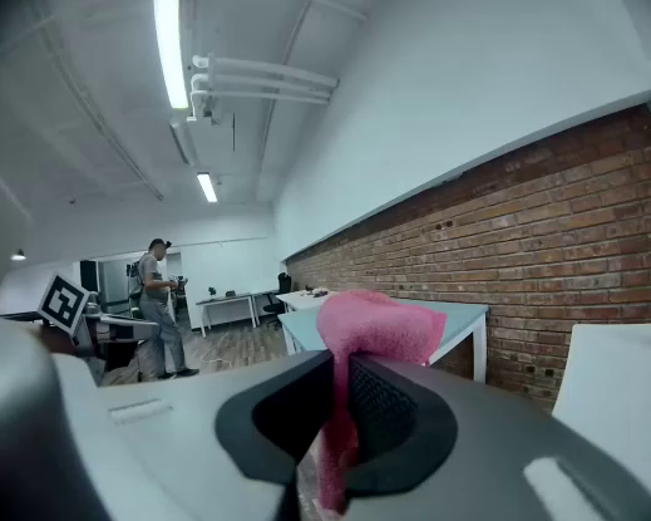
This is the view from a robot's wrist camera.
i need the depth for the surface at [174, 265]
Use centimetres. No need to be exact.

414 cm

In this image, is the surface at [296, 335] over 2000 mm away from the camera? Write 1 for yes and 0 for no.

0

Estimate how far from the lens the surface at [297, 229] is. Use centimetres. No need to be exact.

302 cm

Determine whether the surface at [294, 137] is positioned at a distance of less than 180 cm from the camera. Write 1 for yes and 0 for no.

0

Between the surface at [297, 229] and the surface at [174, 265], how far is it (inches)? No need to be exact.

140 in

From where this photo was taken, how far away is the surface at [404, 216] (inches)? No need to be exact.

46 in

